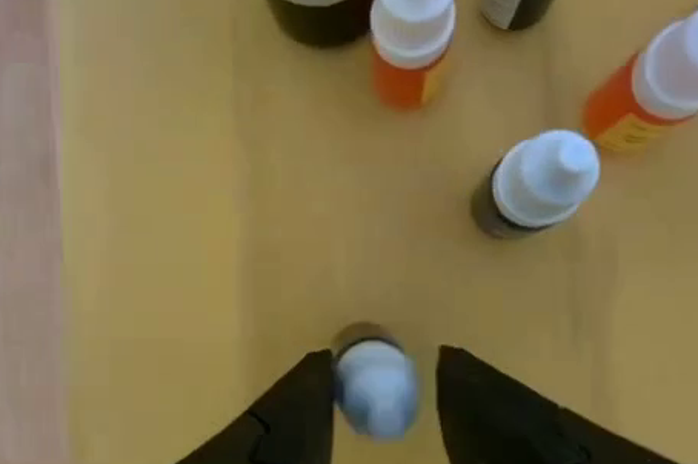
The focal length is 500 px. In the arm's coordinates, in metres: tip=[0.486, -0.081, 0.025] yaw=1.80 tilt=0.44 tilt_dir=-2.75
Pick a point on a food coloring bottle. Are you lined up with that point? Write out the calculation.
Food coloring bottle: pixel (374, 386)
Where the gripper would land: (380, 360)
Error right in the picture ≈ -0.002 m
Error up in the picture ≈ -0.005 m
Picture right, in the arm's axes = (cos(yaw), sin(yaw)) = (cos(1.80), sin(1.80)) = (-0.227, 0.974)
Picture up, in the arm's axes = (-sin(yaw), cos(yaw)) = (-0.974, -0.227)
Move = error right × picture right + error up × picture up = -0.002 × (-0.227, 0.974) + (-0.005) × (-0.974, -0.227) = (0.005, -0.001) m
Target = tip + move = (0.486, -0.081) + (0.005, -0.001) = (0.491, -0.082) m
Length of the move = √(0.005² + (-0.001)²) = 0.005 m
Lined up (within 0.02 m)? 0.005 < 0.02, so yes
